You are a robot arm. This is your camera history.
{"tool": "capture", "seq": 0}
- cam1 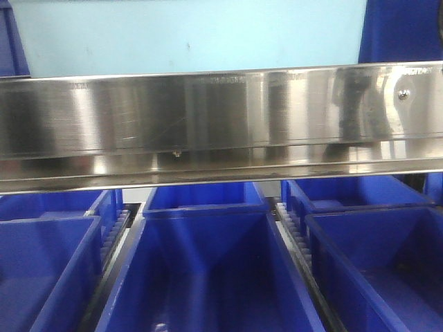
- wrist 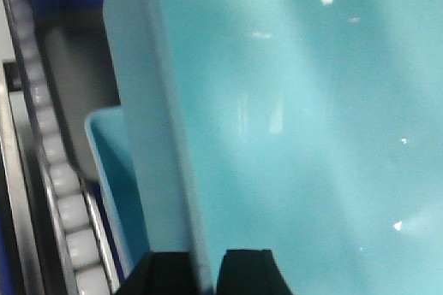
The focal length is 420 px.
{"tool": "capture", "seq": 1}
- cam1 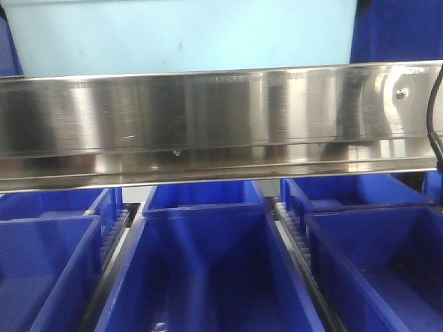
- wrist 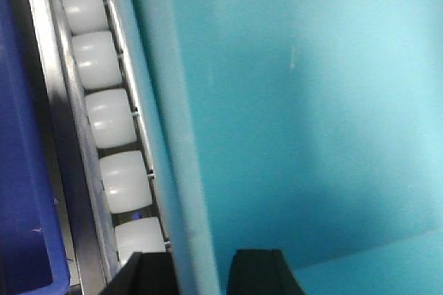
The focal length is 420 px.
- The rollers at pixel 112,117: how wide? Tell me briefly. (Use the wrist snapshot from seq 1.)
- About 0.024m across.
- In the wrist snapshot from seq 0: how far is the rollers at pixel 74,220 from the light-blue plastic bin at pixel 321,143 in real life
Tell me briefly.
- That's roughly 0.245m.
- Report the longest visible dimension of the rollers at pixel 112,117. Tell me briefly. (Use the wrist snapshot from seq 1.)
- It's about 0.034m long.
